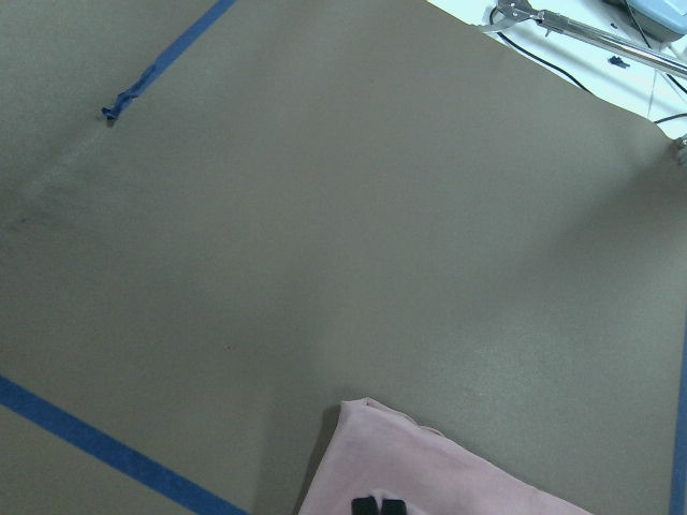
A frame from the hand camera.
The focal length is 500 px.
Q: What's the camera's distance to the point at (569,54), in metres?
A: Approximately 0.623 metres
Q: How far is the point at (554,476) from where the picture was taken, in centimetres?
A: Approximately 27.3 centimetres
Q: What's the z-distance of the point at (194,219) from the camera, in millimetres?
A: Approximately 285 millimetres
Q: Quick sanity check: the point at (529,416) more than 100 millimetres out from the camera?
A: Yes
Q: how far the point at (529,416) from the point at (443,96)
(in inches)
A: Approximately 9.3 inches
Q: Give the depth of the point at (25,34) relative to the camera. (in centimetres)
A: Approximately 30.9 centimetres
